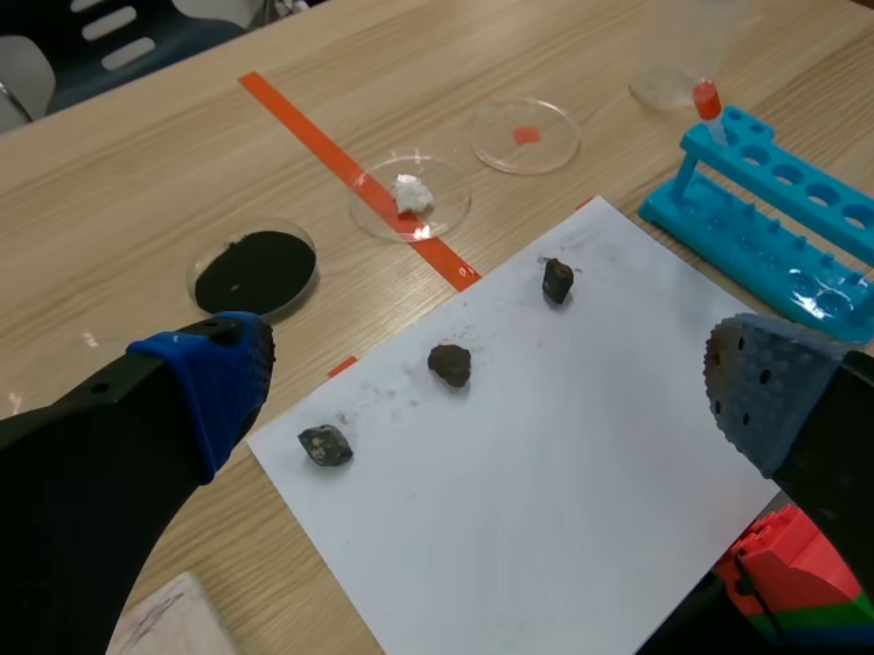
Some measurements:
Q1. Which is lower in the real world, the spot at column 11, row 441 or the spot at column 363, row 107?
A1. The spot at column 363, row 107

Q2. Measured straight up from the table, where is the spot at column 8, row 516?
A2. 23.1 cm

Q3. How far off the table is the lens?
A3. 28.8 cm

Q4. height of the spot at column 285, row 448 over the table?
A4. 0.0 cm

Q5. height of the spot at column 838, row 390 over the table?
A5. 21.9 cm

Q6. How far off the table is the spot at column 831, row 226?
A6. 7.1 cm

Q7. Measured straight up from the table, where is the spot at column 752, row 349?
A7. 20.7 cm

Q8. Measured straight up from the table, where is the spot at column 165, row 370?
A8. 21.6 cm

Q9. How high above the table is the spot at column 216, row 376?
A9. 20.6 cm

